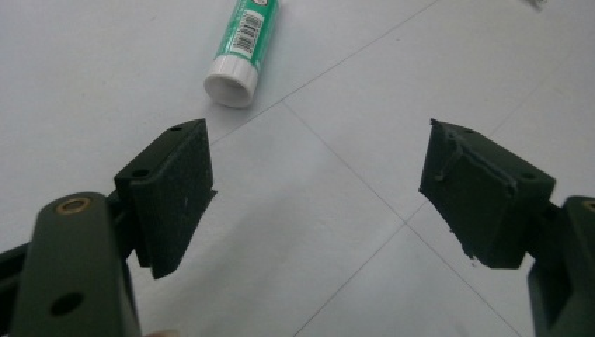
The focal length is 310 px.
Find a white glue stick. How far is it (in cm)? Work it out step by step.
Location: (232, 79)
Edges: (220, 43), (263, 56)
Apparent span = √((263 − 220)² + (56 − 43)²) = 45 px
Actual span ≈ 2.3 cm
Depth = focal length × actual span ÷ apparent span = 310 × 2.3 ÷ 45 = 15.8 cm
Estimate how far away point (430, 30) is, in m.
0.208
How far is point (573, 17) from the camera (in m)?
0.228
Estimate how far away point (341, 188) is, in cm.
15.0
